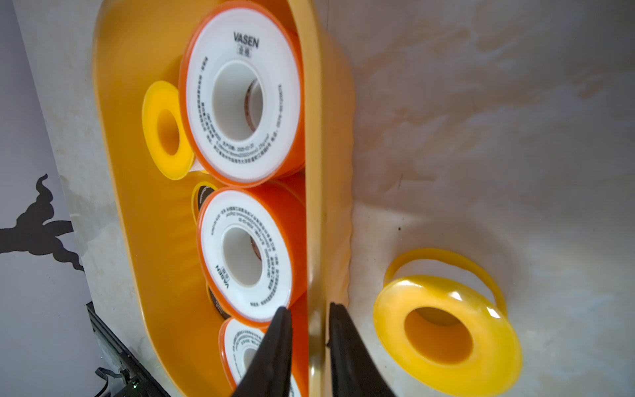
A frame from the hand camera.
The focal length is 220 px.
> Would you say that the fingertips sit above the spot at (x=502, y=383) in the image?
Yes.
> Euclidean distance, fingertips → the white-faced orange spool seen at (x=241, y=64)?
About 11.0 centimeters.
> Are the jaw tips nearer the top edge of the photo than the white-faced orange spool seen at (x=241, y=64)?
No.
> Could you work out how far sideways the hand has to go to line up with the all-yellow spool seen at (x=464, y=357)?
6.8 centimeters right.
